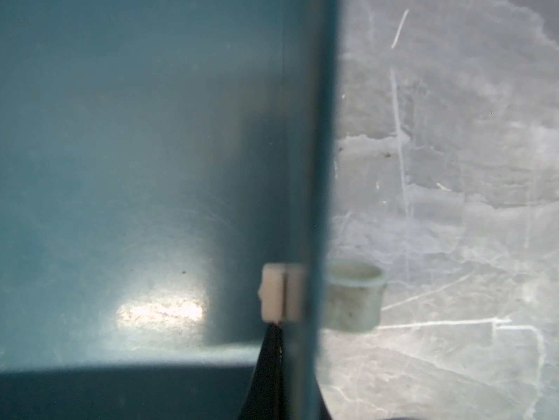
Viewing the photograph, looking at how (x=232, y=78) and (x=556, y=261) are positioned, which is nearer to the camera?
(x=232, y=78)

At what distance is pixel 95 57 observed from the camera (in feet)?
0.251

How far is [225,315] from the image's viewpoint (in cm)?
10.0

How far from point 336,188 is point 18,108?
0.109 metres

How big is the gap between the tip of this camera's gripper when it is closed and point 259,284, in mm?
24

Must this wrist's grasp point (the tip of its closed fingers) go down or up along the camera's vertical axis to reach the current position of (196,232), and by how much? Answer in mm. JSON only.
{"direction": "up", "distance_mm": 41}

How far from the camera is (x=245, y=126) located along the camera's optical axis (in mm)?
83

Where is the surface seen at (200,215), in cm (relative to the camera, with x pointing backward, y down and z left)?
(-8.9, 0.2, 2.9)

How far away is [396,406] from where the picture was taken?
11.5 cm

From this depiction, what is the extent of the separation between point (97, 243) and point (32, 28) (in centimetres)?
6.6

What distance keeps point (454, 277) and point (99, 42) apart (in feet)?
0.513

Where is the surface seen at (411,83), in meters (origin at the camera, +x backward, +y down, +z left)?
(-0.082, -0.042, -0.048)

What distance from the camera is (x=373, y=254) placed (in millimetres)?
96

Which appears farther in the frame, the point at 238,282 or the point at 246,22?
the point at 238,282

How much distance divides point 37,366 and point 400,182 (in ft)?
0.533

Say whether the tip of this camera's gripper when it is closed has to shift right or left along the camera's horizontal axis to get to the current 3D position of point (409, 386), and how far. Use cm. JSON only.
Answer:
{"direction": "right", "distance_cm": 5.8}

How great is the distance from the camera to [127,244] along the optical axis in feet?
0.298

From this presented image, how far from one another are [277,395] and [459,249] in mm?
90

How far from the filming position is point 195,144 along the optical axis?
0.274 feet

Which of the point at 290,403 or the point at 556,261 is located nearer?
the point at 290,403

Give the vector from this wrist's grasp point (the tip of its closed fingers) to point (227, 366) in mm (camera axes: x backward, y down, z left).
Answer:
(-11, 16, 28)

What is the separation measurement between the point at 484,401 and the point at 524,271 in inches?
2.68

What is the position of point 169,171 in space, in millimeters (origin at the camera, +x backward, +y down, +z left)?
(-85, -13, 39)

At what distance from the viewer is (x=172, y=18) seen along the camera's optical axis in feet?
0.245

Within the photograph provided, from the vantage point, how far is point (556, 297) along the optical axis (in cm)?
10.6
